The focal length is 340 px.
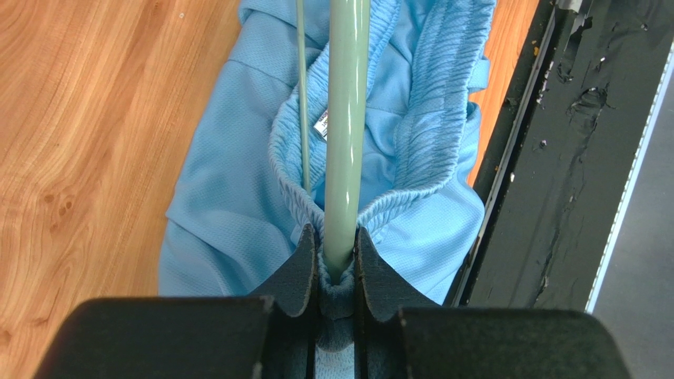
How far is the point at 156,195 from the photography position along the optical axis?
0.750 feet

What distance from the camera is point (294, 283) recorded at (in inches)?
3.42

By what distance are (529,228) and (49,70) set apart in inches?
14.65

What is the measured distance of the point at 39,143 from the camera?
0.694ft

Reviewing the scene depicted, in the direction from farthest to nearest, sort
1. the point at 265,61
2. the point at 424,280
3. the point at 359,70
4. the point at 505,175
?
the point at 505,175, the point at 424,280, the point at 265,61, the point at 359,70

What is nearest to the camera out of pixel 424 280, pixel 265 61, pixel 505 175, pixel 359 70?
pixel 359 70

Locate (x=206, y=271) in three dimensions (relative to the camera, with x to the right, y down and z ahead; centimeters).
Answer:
(-8.5, 5.0, 21.5)

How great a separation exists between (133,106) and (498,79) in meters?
0.280

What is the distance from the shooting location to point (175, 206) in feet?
0.730

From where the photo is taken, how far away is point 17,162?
0.687 ft

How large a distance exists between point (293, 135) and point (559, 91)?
24.4 centimetres

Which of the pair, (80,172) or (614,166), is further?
(614,166)

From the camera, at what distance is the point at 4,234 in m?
0.209

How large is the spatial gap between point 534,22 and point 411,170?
0.685 feet

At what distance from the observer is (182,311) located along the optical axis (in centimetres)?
3.3

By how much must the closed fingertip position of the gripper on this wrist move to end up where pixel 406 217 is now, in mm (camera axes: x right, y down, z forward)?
(49, 0, 110)

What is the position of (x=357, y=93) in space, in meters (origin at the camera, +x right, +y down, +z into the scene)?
(0.005, -0.029, 0.101)

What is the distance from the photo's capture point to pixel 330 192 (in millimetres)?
110

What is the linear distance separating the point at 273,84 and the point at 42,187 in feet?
0.522

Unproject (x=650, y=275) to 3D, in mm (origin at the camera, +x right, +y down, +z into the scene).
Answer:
(299, 80, 328)

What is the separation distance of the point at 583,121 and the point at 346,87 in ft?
0.982

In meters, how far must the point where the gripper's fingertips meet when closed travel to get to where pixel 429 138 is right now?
0.094

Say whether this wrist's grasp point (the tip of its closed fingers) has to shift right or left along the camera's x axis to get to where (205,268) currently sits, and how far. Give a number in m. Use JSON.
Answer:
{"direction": "left", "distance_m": 0.086}

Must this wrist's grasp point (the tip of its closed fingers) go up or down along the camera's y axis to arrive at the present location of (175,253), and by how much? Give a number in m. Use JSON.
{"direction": "down", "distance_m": 0.020}

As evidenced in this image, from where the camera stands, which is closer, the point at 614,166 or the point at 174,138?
the point at 174,138

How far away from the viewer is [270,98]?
231 millimetres
